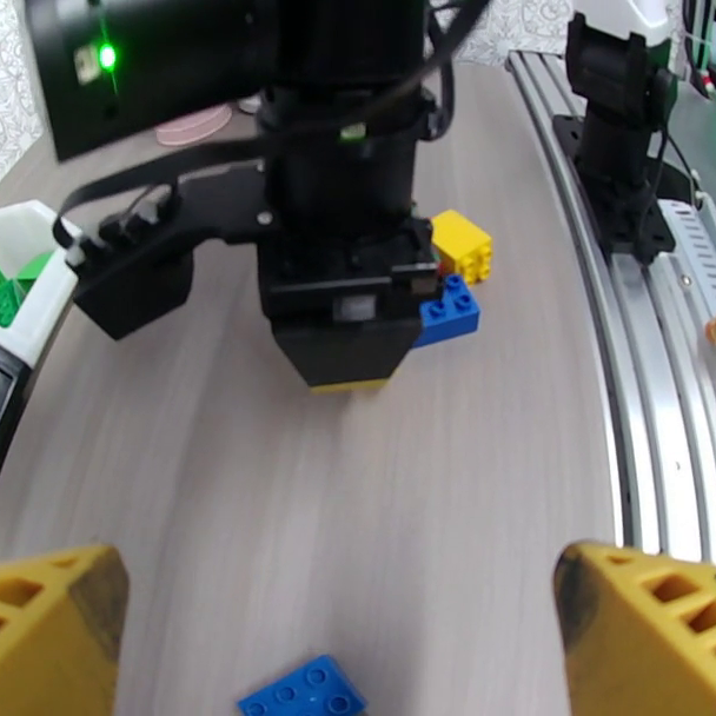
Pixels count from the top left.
[request] If I tell someone to run a cable straight from the camera to one object, which needs less cable, the yellow brick seen at (465,247) or the blue brick seen at (315,689)?
[reply] the blue brick
[request] If this photo were printed on clear film and viewed from the back, would the yellow brick seen at (465,247) be on the left or right of the blue brick seen at (315,689)?
[reply] left
[request] If a pointer landed on the blue brick seen at (315,689) when it was meant for the yellow brick seen at (465,247), which direction would correct it, right or left?
[reply] right
[request] Taking the top-left corner as the origin, which would have the maximum y pixel coordinate, the yellow brick seen at (465,247) or the blue brick seen at (315,689)?
[reply] the blue brick
[request] In a camera frame with z pointing forward, is the z-offset from the blue brick seen at (315,689) to the yellow brick seen at (465,247) negative or positive?
[reply] positive
